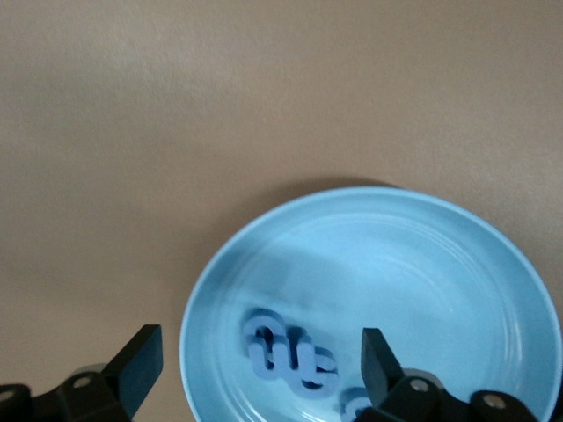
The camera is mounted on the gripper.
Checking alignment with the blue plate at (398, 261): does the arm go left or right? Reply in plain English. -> To grasp the blue plate at (398, 261), the jaws have to slide right.
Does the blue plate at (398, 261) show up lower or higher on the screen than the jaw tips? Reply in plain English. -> The blue plate at (398, 261) is higher in the image.
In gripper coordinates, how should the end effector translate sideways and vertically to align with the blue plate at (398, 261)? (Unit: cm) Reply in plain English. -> In the end effector's frame, pointing the fingers straight at the blue plate at (398, 261) calls for a shift of 7.3cm to the right and 3.4cm up.
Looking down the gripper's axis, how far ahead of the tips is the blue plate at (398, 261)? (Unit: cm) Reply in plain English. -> Moving straight along its axis, the tool tip reaches the level of the blue plate at (398, 261) after 2.6cm.
